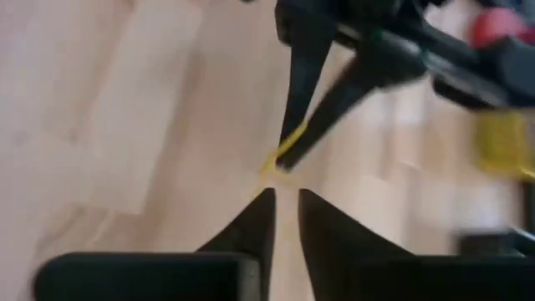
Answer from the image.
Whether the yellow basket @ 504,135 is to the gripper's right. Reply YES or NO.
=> YES
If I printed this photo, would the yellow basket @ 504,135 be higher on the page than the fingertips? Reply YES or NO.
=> YES
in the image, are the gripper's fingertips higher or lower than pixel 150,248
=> higher
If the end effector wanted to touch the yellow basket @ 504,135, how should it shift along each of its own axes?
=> right 297 millimeters, down 44 millimeters and forward 236 millimeters
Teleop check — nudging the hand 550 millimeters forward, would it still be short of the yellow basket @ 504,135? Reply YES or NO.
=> NO
